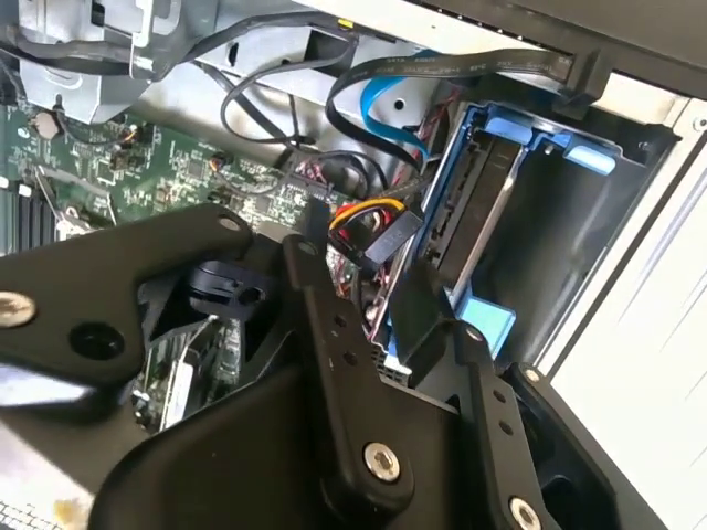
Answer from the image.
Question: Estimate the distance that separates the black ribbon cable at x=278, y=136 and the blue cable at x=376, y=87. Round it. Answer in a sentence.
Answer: The black ribbon cable at x=278, y=136 and the blue cable at x=376, y=87 are 16 centimetres apart.

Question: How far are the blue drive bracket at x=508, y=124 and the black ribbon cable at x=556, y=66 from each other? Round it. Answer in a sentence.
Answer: A string stretched from the blue drive bracket at x=508, y=124 to the black ribbon cable at x=556, y=66 would measure 3 centimetres.

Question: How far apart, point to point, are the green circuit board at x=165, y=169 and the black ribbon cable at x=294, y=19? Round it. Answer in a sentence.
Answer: The straight-line distance between the green circuit board at x=165, y=169 and the black ribbon cable at x=294, y=19 is 19 centimetres.

